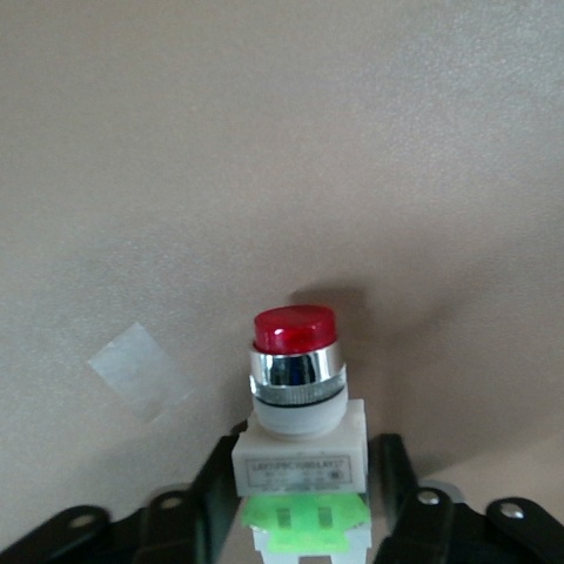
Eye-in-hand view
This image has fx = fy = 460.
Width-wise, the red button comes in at 2.2 centimetres.
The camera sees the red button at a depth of 12.0 centimetres.
